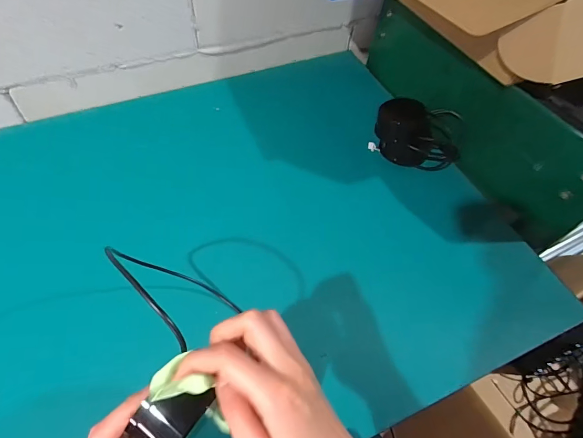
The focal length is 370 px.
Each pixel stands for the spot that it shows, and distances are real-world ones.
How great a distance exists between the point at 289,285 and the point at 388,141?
0.28m

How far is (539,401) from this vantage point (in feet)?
2.81

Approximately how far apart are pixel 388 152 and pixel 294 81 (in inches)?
9.04

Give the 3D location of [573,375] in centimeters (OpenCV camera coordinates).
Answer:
(62.7, 34.8, 84.1)

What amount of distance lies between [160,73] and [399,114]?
399 millimetres

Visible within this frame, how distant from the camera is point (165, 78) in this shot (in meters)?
0.62

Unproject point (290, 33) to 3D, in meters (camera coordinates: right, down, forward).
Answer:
(-0.003, -0.337, 0.669)

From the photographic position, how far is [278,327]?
253 millimetres

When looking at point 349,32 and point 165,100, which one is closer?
point 165,100

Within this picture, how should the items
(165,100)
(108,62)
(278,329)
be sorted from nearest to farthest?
(278,329)
(108,62)
(165,100)

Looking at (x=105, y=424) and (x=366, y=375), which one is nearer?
(x=105, y=424)

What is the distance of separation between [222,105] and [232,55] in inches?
4.09

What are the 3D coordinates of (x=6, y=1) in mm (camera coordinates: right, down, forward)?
(-360, -273, 448)

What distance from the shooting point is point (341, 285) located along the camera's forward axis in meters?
0.46

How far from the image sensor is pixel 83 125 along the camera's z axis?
58.0cm

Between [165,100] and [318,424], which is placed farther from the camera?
[165,100]

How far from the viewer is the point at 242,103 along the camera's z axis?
25.04 inches

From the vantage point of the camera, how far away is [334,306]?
444 millimetres

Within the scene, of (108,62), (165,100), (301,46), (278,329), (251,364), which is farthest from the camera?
(301,46)

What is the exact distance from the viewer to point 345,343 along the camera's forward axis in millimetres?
420

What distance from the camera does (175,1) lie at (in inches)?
21.26

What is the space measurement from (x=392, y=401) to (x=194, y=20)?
0.60 metres

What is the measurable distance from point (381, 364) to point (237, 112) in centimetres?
44.9
